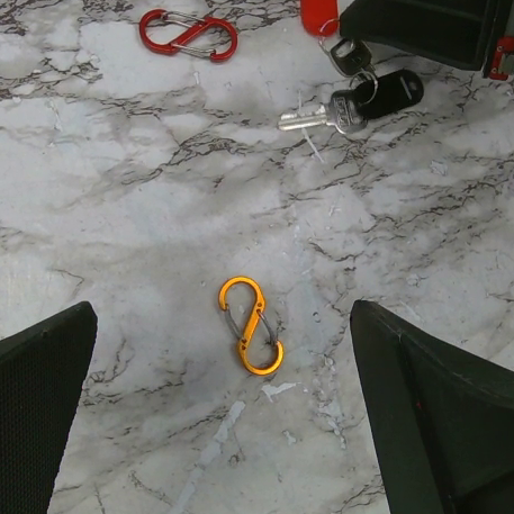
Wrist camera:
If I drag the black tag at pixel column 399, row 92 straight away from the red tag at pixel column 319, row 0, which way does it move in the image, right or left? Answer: Right
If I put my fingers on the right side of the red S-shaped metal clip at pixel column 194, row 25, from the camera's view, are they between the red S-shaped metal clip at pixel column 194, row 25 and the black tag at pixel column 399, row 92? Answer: Yes
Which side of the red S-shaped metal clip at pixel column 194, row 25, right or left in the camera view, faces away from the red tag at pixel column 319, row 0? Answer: Left
